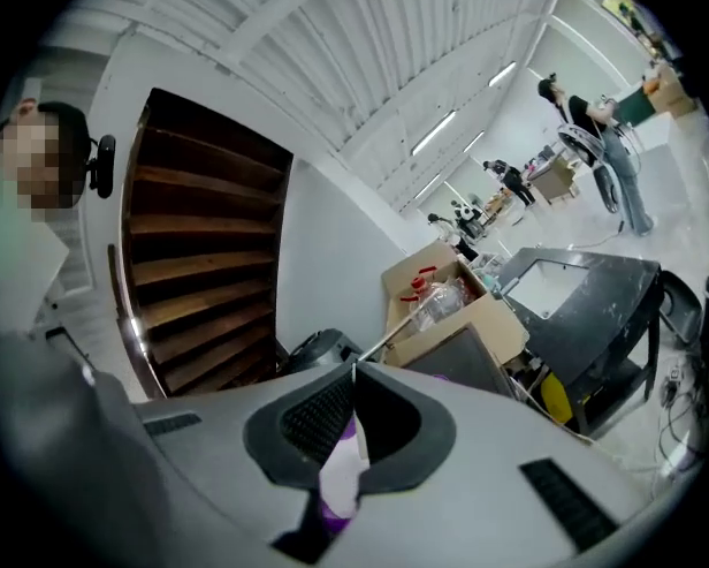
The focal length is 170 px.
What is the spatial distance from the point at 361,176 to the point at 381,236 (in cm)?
186.8

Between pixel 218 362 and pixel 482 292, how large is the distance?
1939 mm

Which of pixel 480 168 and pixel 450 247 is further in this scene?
pixel 480 168

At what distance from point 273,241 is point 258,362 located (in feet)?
4.377

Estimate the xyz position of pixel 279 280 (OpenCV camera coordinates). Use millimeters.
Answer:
(-781, -33, 1724)

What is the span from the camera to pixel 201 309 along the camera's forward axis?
39.44 inches

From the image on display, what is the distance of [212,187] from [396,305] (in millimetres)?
1491

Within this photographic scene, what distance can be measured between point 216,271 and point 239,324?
545 mm

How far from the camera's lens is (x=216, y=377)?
126.8 centimetres

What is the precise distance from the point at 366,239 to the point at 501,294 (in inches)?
41.32

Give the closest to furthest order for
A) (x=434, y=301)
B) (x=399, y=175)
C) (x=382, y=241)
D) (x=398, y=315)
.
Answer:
(x=434, y=301) < (x=398, y=315) < (x=382, y=241) < (x=399, y=175)

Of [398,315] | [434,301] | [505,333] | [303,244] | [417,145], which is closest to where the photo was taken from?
[505,333]

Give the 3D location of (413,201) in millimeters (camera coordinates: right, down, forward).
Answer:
(1767, -2457, 4728)

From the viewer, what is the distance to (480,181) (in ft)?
12.578

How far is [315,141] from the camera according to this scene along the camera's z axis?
125.7 cm

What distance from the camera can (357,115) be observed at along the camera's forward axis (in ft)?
4.901

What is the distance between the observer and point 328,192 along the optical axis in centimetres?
143.9

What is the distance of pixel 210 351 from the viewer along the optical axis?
1.203 m

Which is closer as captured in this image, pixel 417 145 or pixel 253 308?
pixel 253 308

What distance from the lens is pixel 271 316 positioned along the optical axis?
71.49 inches

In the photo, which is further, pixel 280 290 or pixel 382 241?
pixel 280 290

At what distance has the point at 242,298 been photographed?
54.43 inches

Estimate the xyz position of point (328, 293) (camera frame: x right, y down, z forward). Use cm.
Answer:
(-24.2, 8.7, 161.6)
